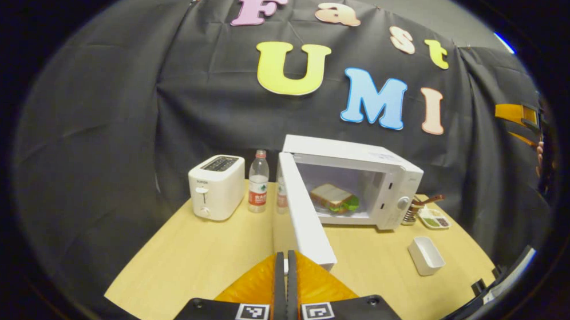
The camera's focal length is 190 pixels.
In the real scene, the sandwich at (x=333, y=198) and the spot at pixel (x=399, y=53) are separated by 101.1 cm, point to point.
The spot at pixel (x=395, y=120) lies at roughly 82.1 cm from the camera.
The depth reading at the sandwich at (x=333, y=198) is 62.9 cm.
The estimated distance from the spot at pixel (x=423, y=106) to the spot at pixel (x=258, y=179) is 100.7 cm.
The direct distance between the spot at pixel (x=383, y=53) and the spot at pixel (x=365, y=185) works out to 82.8 cm.
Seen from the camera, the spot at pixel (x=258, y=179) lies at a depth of 60.0 cm.
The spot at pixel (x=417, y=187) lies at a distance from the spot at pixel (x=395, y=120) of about 50.6 cm.
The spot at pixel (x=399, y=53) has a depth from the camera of 73.0 cm.
